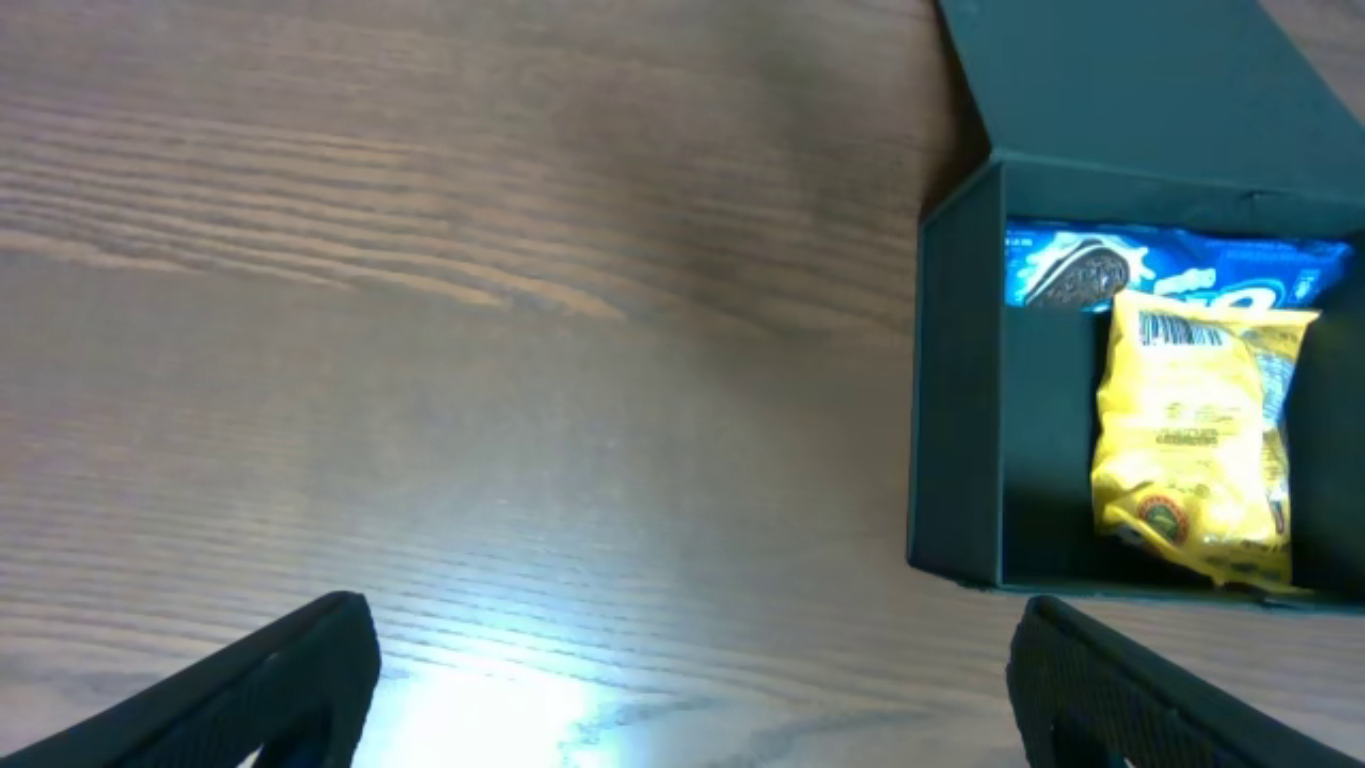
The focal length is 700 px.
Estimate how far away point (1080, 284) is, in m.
0.331
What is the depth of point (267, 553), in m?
0.325
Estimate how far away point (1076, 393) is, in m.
0.363
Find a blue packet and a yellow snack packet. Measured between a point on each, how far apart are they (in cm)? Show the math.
Blue packet: at (1073, 263), depth ≈ 32.4 cm
Yellow snack packet: at (1191, 459), depth ≈ 32.9 cm
Gap in the image plane ≈ 11.1 cm
Depth gap = 32.9 − 32.4 = 0.5 cm
Distance = √(gap in the image plane² + depth gap²) = √(11.1² + 0.5²) = 11.1 cm
